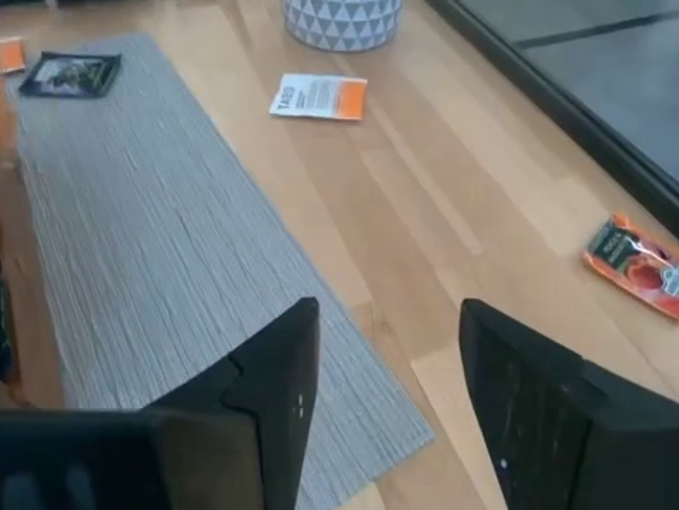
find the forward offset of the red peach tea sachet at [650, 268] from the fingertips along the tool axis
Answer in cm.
20.6 cm
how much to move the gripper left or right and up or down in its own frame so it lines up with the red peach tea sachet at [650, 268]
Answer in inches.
Right by 8.1 in, down by 2.7 in
